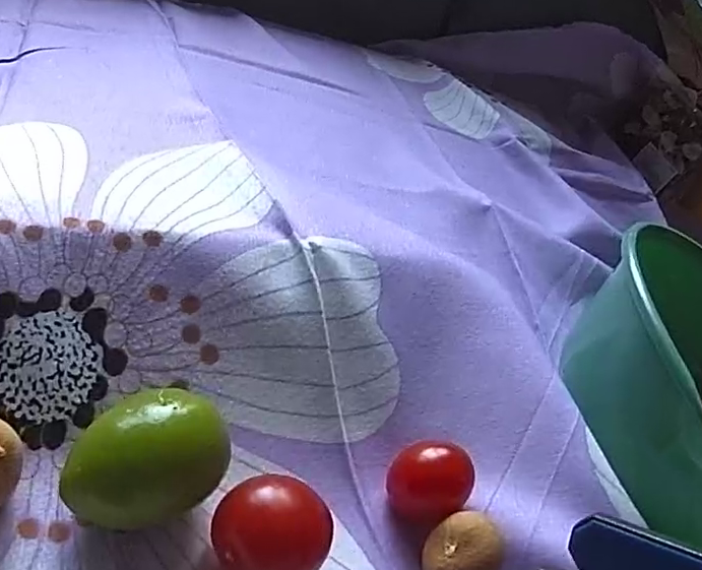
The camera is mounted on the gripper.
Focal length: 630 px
deeper of the smooth green oval fruit located at column 146, row 460 and the green plastic bowl located at column 649, row 379 = the green plastic bowl
deeper of the surface at column 227, row 37 and the smaller red tomato located at column 431, row 481 = the surface at column 227, row 37
deeper of the large red tomato located at column 273, row 533 and the small brown fruit located at column 461, row 549 = the small brown fruit
deeper of the surface at column 458, row 103 and the surface at column 117, row 260 = the surface at column 458, row 103
